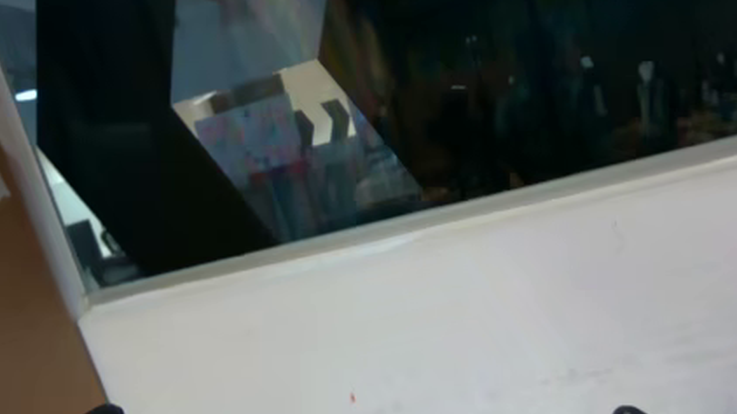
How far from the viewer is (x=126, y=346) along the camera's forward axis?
0.782 metres

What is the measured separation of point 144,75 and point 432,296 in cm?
47.2

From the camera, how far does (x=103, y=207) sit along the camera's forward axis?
795mm

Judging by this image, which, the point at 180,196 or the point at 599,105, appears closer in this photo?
the point at 599,105

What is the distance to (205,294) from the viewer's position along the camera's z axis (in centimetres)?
74.7

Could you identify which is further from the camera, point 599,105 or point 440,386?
point 440,386

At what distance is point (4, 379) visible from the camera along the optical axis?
636 mm

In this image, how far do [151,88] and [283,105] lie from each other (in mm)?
183

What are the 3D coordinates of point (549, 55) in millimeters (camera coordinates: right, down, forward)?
(210, -177, 673)

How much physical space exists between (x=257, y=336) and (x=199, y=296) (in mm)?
94

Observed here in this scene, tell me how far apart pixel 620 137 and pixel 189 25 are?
0.549 meters

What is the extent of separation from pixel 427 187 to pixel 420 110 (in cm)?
9.6

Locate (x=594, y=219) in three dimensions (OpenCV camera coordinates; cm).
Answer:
(25.9, 1.4, 65.5)

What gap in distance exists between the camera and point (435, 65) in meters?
0.694

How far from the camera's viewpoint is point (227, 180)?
0.760 metres

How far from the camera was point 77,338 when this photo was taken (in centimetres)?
76.9

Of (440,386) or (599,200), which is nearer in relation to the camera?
(599,200)

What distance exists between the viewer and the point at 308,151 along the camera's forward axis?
736mm

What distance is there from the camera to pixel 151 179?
776 millimetres

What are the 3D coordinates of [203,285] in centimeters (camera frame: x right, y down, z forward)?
(-21.9, 10.5, 74.6)

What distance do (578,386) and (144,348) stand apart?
581 millimetres
